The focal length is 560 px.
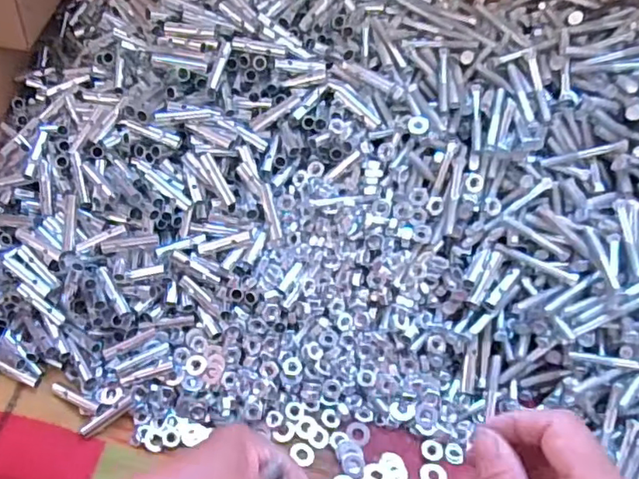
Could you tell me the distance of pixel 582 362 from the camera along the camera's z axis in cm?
42.3

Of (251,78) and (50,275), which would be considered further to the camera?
(251,78)

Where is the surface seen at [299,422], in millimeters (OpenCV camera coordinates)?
(-16, 134, 402)

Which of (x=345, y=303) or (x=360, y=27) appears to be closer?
(x=345, y=303)

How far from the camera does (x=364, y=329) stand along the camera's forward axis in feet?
1.405

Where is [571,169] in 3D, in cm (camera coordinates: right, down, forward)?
(17.7, -4.8, 45.7)

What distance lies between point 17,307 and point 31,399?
0.256ft

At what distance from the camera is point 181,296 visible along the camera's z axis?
0.422m

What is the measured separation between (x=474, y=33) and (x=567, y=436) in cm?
32.6

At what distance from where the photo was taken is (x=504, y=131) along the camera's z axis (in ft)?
1.500

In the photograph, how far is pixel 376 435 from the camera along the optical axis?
0.409 m

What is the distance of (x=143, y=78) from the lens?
0.462 metres

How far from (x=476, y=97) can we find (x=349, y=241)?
143 millimetres

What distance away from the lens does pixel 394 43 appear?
1.584 feet

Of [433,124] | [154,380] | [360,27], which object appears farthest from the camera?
[360,27]

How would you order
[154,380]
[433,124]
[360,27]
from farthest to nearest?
[360,27]
[433,124]
[154,380]

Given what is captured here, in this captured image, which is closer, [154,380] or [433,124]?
[154,380]

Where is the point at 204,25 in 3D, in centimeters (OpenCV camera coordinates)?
(-9.7, -17.5, 46.7)

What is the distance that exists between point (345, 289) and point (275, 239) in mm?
65

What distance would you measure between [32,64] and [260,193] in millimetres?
275

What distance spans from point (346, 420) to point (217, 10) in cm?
34.7

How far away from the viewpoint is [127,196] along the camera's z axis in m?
0.416

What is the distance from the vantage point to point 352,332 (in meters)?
0.427
